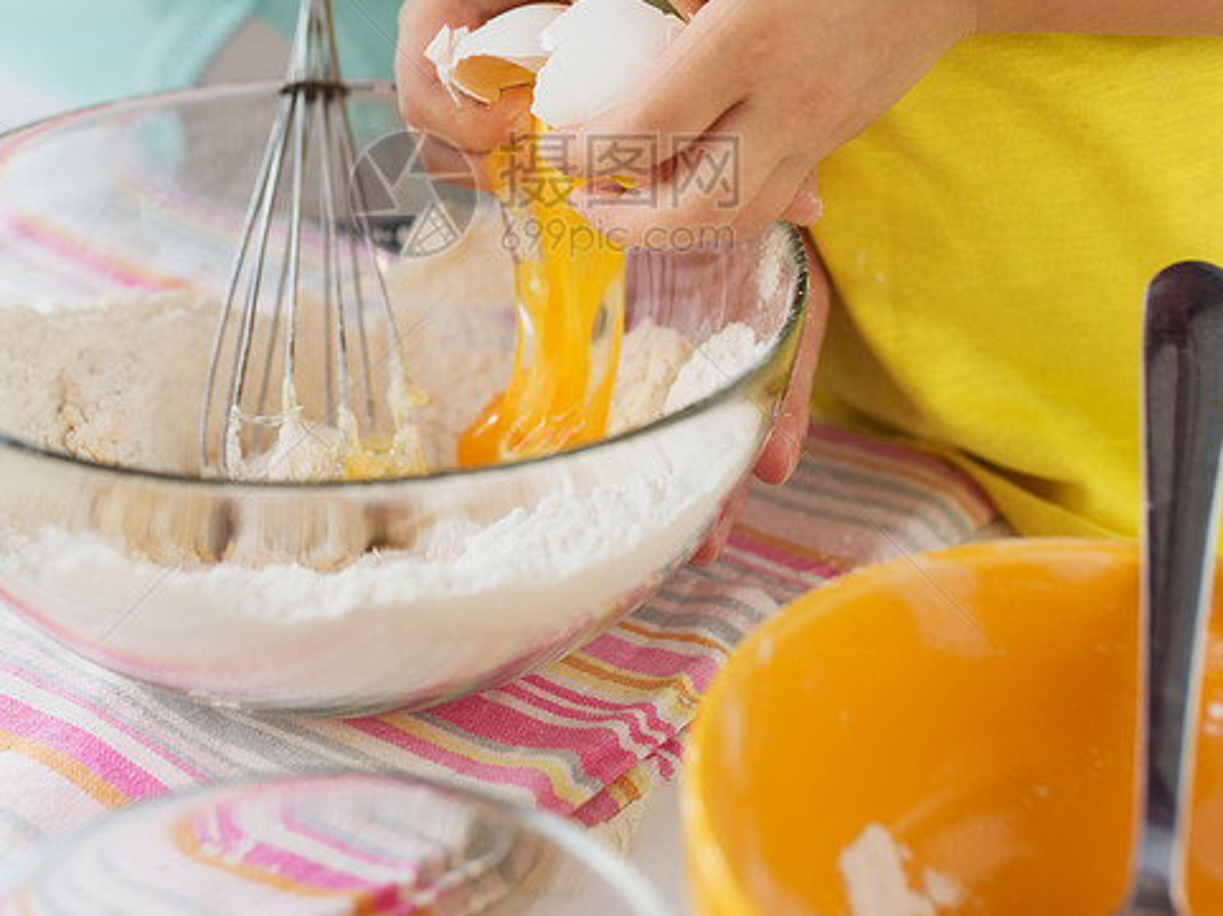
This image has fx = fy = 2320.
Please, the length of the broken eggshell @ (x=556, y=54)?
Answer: approximately 6.2 centimetres
